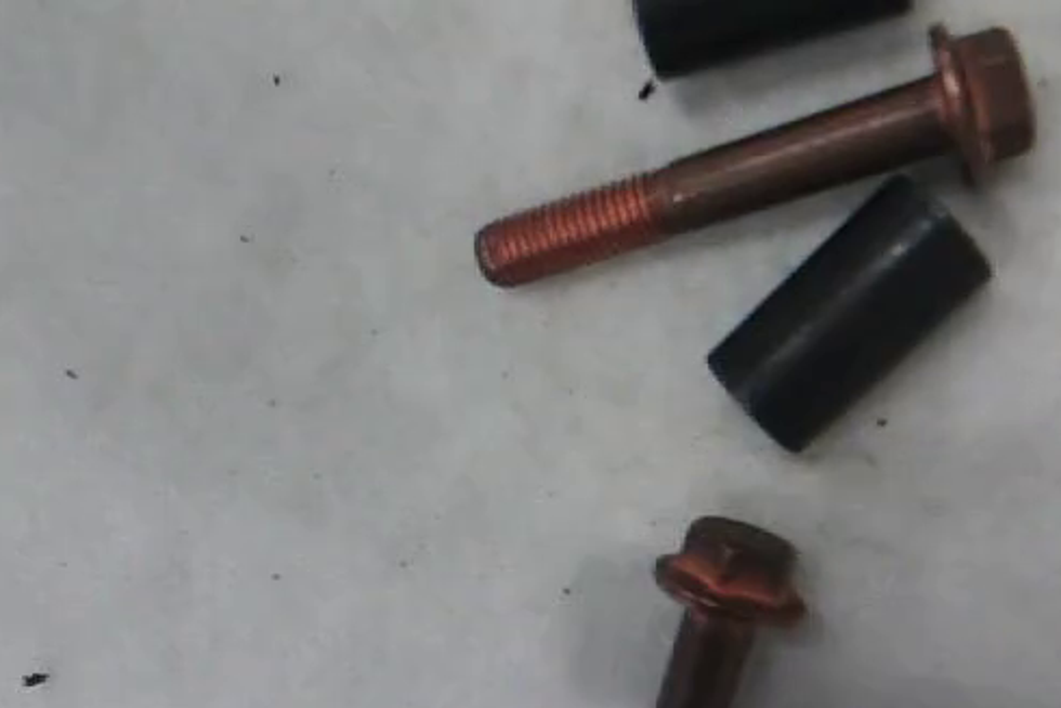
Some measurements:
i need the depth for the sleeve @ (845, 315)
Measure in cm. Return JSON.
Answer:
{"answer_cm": 12.9}
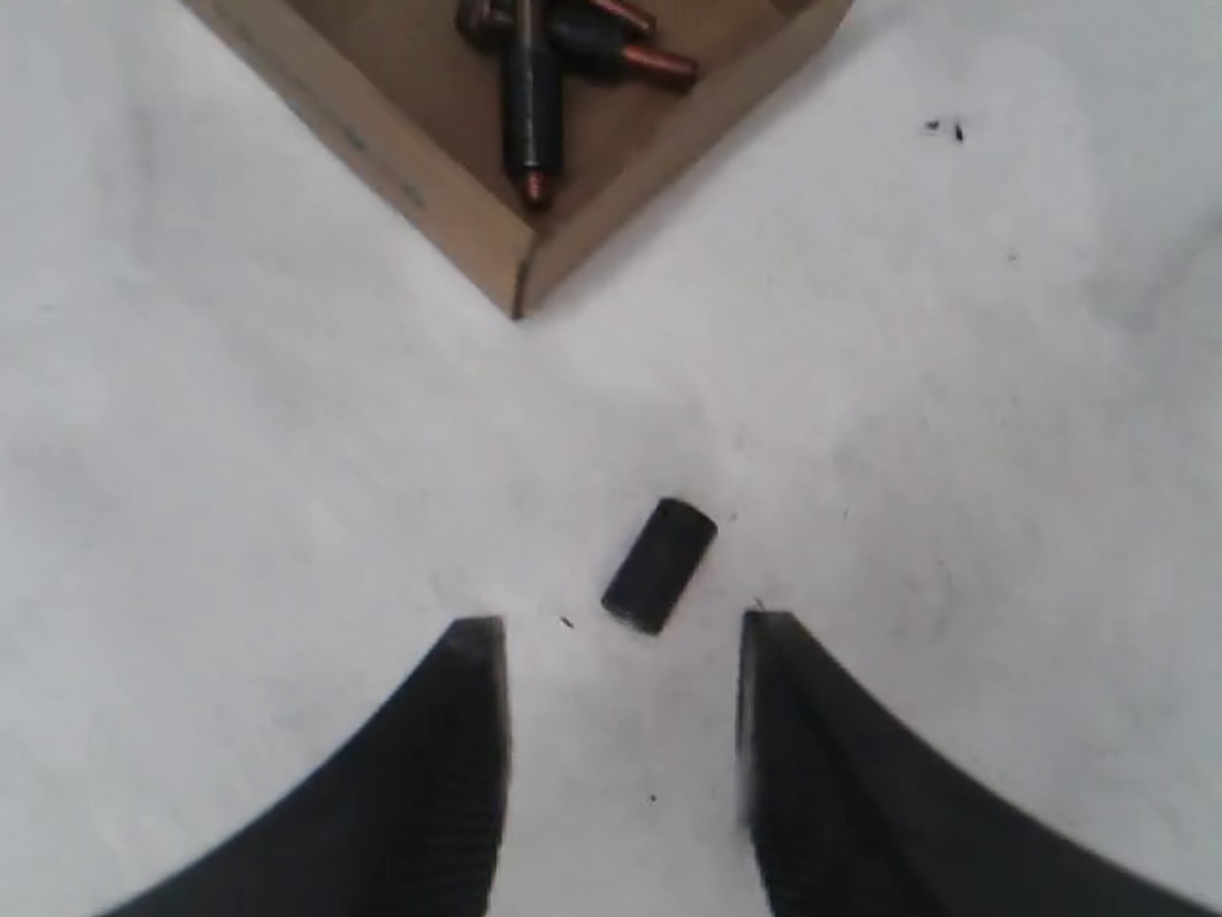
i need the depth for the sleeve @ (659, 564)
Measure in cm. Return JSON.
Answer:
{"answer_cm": 23.3}
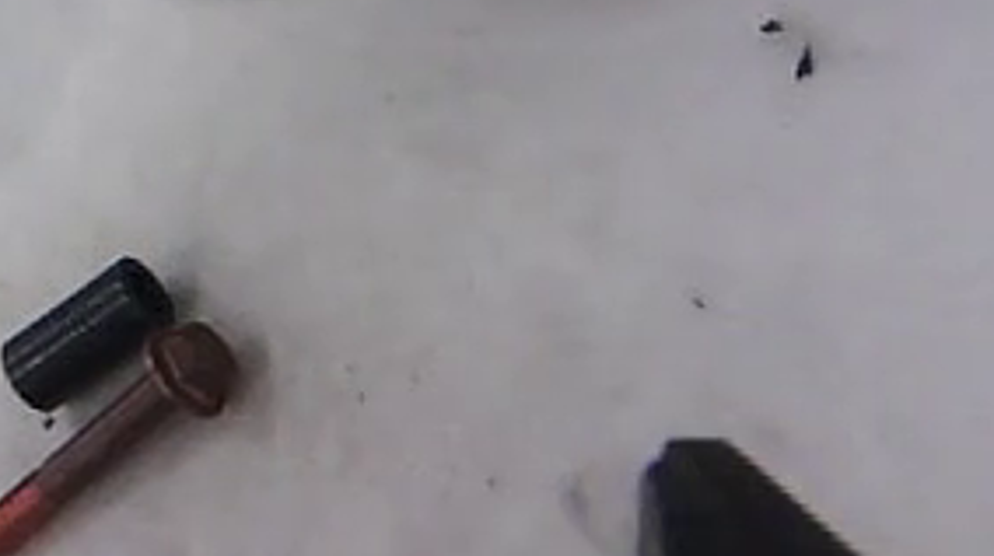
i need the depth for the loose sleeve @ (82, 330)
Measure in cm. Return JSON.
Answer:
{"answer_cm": 34.3}
